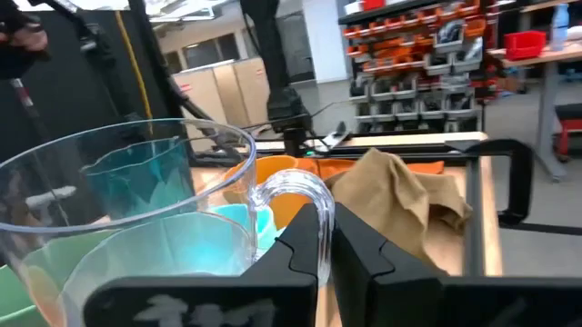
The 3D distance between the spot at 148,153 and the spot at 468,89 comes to 213.6 cm.
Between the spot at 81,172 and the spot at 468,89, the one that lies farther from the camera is the spot at 468,89.
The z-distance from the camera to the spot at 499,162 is 51.5 cm.
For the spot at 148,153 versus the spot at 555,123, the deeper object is the spot at 555,123.
